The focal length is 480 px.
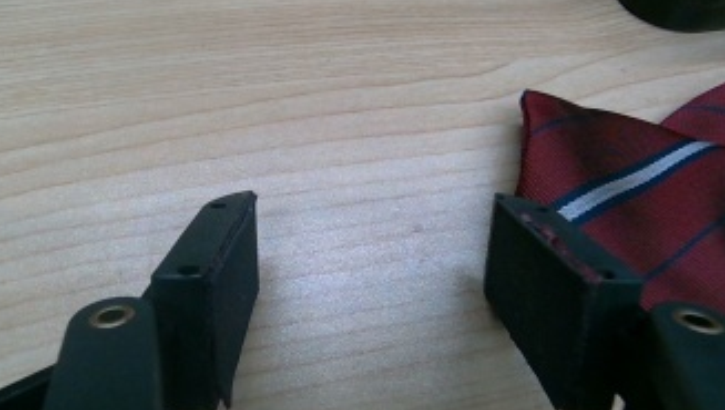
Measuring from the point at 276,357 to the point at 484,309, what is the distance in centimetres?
4.7

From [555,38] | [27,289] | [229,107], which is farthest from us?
[555,38]

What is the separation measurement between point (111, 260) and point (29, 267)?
1.9cm

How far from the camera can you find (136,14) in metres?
0.150

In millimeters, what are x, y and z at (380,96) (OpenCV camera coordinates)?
(5, -31, 139)

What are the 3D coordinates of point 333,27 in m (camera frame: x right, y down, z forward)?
(-0.009, -0.056, 0.152)

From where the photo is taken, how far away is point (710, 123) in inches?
5.26

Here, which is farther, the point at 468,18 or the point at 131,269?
the point at 468,18

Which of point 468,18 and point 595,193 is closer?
point 595,193

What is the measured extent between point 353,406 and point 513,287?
40mm

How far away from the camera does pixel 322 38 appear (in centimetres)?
14.9

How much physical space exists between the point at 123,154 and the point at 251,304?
0.189ft

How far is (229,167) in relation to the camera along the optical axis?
12.3 centimetres

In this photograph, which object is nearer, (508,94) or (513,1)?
(508,94)

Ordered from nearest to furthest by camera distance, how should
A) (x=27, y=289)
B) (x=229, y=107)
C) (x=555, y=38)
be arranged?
(x=27, y=289) → (x=229, y=107) → (x=555, y=38)

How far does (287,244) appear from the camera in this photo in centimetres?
11.4

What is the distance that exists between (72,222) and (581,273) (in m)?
0.110

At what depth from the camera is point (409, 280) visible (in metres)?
0.112

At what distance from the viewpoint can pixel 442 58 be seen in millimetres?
148

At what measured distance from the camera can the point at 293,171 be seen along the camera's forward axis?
0.407 feet

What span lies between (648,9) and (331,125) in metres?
0.110

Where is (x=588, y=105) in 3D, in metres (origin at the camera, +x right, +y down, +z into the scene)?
(0.064, -0.029, 0.142)

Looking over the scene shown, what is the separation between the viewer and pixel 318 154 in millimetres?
127
